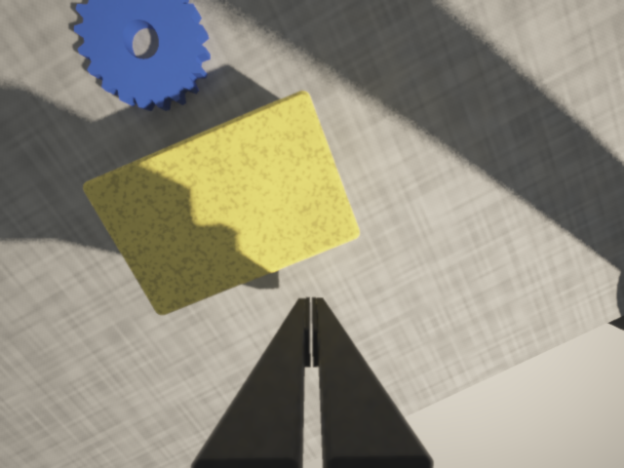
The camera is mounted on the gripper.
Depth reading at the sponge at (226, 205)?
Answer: 4.2 inches
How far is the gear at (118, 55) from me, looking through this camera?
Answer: 4.8 inches
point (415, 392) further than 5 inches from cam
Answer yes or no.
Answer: Yes
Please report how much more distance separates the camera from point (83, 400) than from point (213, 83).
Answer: 1.4 inches
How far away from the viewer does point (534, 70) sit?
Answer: 5.5 inches
